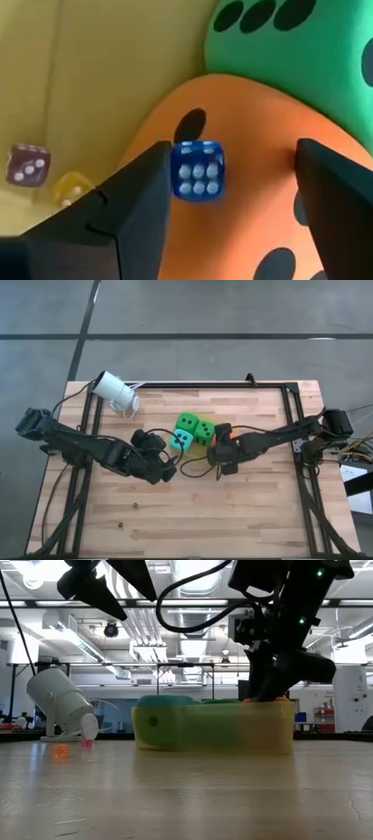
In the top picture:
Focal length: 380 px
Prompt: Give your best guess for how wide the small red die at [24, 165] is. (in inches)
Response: 0.6 in

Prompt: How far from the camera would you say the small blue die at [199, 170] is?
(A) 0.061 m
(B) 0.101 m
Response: B

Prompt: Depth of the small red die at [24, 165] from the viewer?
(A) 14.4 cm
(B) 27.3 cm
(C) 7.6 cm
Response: A

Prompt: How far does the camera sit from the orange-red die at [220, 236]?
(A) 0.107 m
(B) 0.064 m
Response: A

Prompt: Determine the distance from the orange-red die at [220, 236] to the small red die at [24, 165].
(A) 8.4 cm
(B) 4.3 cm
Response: A

